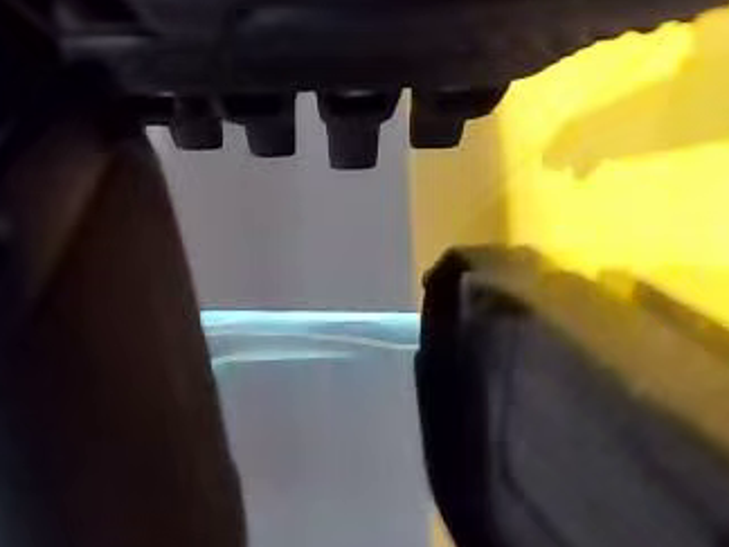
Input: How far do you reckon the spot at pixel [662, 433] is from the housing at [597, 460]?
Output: 1.1 cm
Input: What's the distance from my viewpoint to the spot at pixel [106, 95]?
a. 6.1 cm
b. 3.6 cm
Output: a. 6.1 cm
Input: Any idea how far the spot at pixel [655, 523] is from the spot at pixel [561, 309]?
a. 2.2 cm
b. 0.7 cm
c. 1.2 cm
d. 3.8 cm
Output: d. 3.8 cm
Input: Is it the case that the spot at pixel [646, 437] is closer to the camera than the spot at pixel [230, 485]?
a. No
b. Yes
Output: a. No
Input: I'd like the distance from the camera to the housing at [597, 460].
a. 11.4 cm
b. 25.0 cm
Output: a. 11.4 cm
